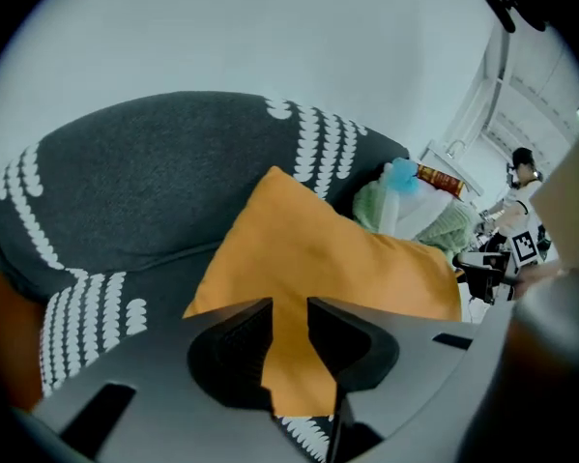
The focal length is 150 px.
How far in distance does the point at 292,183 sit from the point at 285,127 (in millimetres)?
110

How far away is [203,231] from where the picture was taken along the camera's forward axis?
0.274 metres

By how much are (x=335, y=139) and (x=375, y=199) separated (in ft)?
0.703

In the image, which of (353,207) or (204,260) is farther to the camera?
(353,207)

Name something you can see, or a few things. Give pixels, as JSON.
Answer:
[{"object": "pillow", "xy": [335, 253]}]

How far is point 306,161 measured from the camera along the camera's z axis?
0.294m

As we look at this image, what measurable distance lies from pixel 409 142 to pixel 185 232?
3.280ft

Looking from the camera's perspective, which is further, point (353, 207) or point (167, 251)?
point (353, 207)

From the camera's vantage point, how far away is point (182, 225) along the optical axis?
0.238 meters

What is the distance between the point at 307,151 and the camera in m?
0.281

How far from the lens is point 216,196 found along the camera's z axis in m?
0.241

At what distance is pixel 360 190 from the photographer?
0.450 m

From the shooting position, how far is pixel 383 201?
38.1 centimetres

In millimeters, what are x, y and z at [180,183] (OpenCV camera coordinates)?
(-173, -76, 193)

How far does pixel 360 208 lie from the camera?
0.423 meters

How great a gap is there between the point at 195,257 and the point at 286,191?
0.804ft

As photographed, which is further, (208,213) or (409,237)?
(409,237)

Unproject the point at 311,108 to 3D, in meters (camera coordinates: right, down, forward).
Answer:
(0.047, -0.257, 0.250)
